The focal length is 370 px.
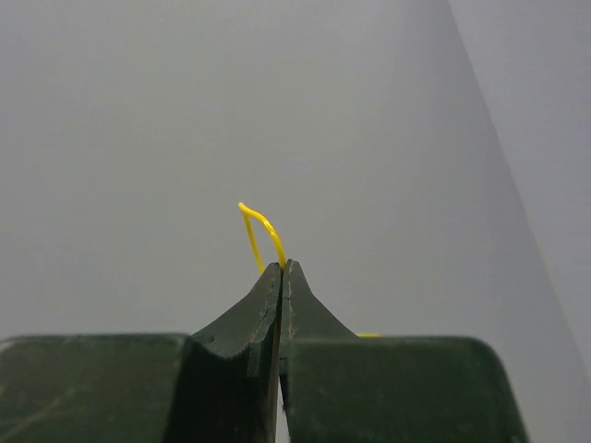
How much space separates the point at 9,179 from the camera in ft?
1.14

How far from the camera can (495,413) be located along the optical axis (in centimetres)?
3.0

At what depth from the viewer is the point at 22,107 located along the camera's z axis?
1.109 feet

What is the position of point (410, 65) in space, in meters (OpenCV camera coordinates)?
(0.124, -0.173, 0.397)

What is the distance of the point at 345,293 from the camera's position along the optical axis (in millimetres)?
398

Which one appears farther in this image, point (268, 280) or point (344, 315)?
point (344, 315)

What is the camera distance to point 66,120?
0.34 metres

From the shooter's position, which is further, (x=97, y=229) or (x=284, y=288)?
(x=97, y=229)

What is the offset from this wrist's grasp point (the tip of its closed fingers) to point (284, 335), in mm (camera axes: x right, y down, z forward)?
(3, 5, -70)

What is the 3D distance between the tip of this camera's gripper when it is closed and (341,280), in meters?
0.26

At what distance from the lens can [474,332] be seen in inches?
16.20

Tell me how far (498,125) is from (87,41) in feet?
1.47

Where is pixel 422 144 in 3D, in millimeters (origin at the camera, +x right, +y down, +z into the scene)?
(138, -88, 402)

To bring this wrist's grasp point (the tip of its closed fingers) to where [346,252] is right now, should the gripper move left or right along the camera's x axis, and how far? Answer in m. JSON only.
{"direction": "right", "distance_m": 0.059}

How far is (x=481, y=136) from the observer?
417mm

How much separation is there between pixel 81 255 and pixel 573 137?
506mm

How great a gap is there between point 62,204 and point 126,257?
0.08 m

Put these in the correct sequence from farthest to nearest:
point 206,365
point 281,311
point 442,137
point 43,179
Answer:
point 442,137 > point 43,179 > point 281,311 > point 206,365

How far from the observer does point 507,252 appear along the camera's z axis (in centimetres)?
41.8

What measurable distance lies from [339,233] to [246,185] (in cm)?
11.2

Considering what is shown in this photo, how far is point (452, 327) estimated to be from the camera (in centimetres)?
40.9

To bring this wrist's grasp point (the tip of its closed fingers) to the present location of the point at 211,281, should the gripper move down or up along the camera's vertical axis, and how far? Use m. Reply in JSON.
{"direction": "down", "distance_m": 0.039}

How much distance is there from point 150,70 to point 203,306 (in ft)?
0.78

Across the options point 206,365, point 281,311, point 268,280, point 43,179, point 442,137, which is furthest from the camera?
point 442,137

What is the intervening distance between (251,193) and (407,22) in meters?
0.26

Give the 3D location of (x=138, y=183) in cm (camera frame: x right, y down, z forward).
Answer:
(-15.8, -4.1, 36.3)
